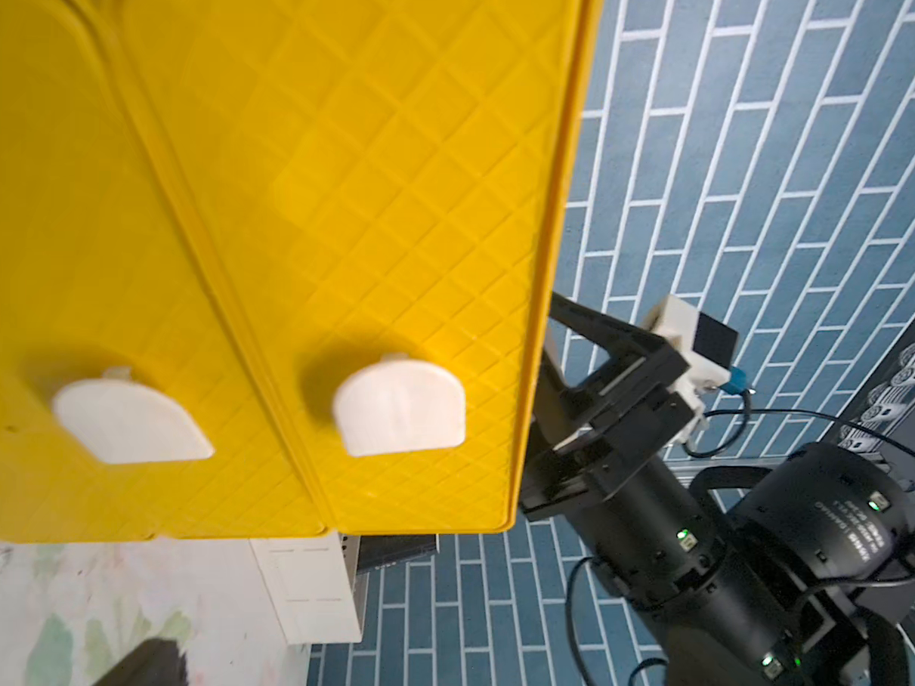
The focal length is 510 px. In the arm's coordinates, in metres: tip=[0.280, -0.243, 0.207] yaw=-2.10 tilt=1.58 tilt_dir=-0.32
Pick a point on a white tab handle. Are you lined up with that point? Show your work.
White tab handle: pixel (400, 406)
Spot straight below the gripper: left of the image
Error right in the image ≈ -0.028 m (as if seen from straight overhead; perspective puts the point's pixel right of the landing spot)
Error up in the image ≈ 0.043 m
Image right, in the arm's axes = (cos(yaw), sin(yaw)) = (cos(-2.10), sin(-2.10)) = (-0.505, -0.863)
Image up, in the arm's axes = (-sin(yaw), cos(yaw)) = (0.863, -0.505)
Move = error right × image right + error up × image up = -0.028 × (-0.505, -0.863) + 0.043 × (0.863, -0.505) = (0.051, 0.002) m
Goal = tip + move = (0.280, -0.243) + (0.051, 0.002) = (0.331, -0.241) m
Length of the move = √(0.051² + 0.002²) = 0.051 m
Lined up (within 0.02 m)? 0.051 ≥ 0.02, so no
